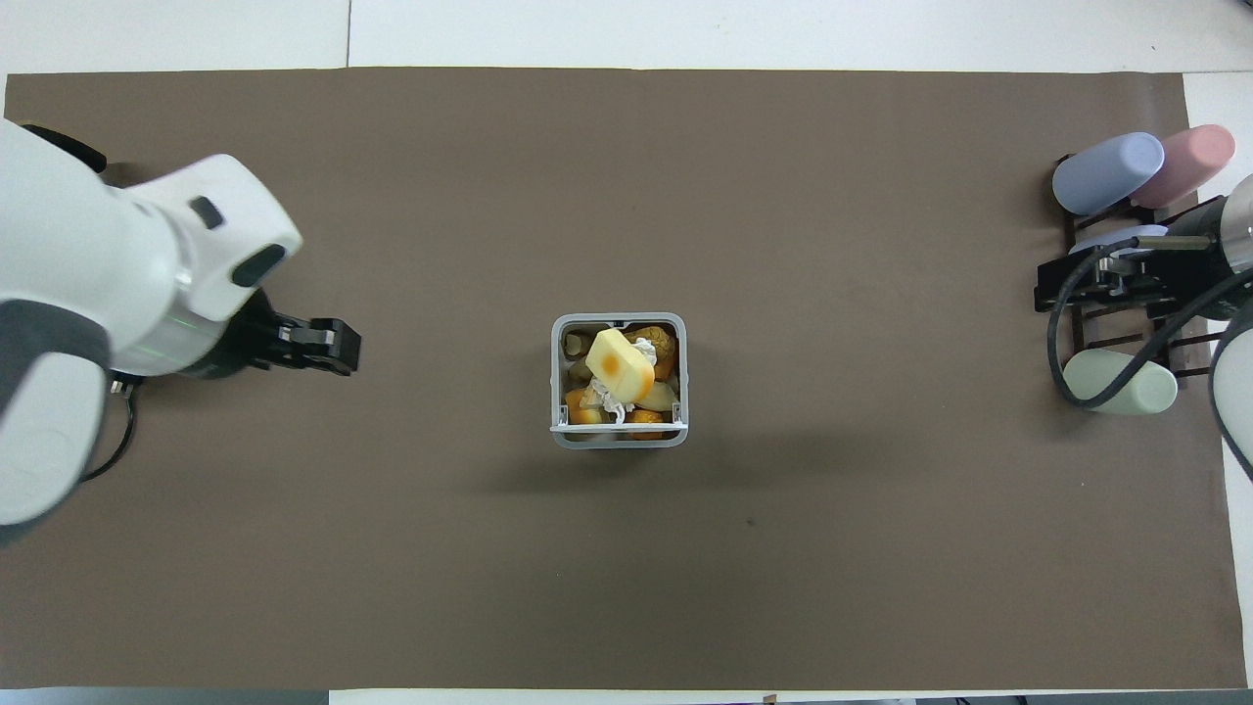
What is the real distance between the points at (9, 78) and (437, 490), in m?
0.817
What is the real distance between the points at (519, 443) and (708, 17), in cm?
62.5
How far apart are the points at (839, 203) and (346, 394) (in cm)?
68.2
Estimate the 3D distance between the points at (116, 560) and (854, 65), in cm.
113.8
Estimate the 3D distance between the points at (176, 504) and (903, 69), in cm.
109.5
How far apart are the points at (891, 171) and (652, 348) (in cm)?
41.7
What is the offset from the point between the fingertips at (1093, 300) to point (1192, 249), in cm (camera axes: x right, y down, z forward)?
-3.8, -2.0, -13.9
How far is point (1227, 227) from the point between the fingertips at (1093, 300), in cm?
15.9
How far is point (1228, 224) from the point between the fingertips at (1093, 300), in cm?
17.5
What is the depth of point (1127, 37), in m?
0.911
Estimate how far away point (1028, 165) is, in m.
0.882
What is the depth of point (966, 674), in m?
0.811
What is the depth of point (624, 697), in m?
0.816
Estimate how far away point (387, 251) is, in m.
0.876
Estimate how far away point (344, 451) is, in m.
0.843
